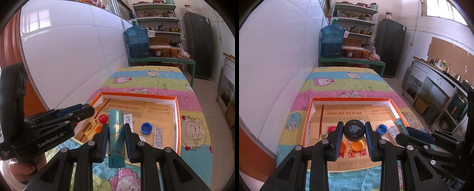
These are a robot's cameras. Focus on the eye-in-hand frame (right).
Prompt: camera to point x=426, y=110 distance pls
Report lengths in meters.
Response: 1.024

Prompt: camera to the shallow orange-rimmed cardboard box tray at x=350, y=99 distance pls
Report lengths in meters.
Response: 0.320

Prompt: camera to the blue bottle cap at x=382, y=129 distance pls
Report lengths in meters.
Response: 0.251

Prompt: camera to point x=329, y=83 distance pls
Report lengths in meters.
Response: 0.444

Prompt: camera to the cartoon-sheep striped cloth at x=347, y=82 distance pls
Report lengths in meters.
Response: 0.480

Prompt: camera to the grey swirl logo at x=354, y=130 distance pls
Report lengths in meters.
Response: 0.114

